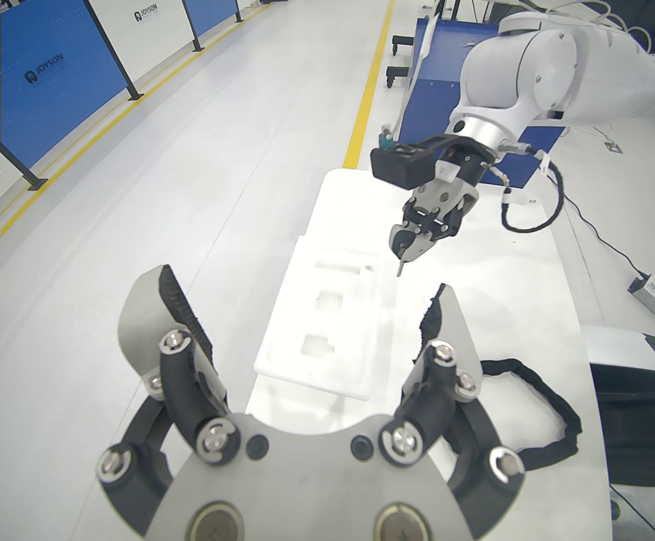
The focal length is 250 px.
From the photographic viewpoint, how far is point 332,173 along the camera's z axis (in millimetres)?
737

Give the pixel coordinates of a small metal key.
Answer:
[400,267]

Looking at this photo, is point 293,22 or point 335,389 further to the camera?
point 293,22

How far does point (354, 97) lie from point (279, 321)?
2.427 m

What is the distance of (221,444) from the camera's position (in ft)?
0.189

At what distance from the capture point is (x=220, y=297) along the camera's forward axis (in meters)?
1.216

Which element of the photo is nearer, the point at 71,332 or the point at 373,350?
the point at 373,350

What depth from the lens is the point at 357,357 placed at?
419mm

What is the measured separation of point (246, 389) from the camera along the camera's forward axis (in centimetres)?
99.1

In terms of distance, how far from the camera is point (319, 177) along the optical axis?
5.340 ft

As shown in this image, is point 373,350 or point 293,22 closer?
point 373,350

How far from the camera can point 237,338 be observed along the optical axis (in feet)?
3.619

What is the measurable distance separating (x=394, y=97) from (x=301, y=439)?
2729 millimetres

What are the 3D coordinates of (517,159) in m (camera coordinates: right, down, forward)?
(0.574, -0.324, 0.656)

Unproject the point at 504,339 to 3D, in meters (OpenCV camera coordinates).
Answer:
(0.361, 0.122, 0.448)

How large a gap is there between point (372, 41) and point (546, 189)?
2.808 metres

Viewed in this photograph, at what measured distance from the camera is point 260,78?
252.2 centimetres

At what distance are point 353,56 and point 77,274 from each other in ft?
10.911
